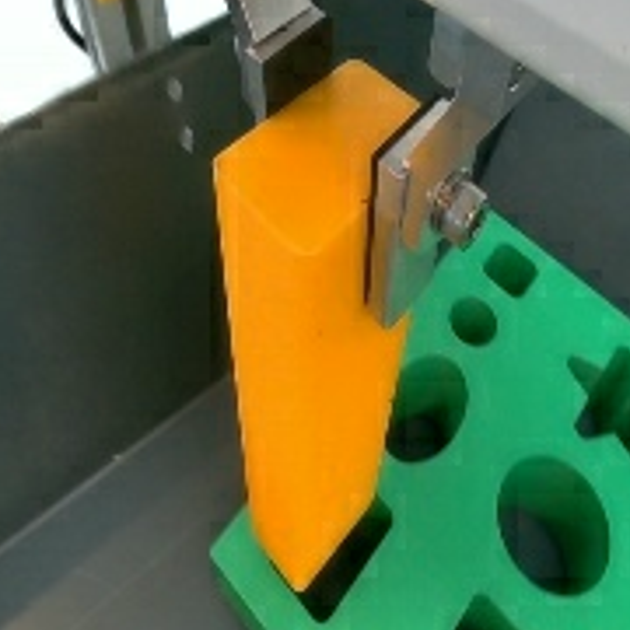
depth from camera for the spot at [593, 8]
Measure in mm. No need to be exact. Answer in JSON. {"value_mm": 68}
Which is nearer to the camera, would you say: the spot at [180, 607] or the spot at [96, 103]? Answer in JSON. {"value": "spot at [96, 103]"}
Compute the depth of the spot at [516, 225] in camera coordinates. Measure in mm. No need to be exact. Answer in JSON. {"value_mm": 397}
Q: distance between the spot at [96, 103] and the spot at [516, 225]? Measure in mm. No need to be exact. Answer in JSON. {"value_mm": 288}
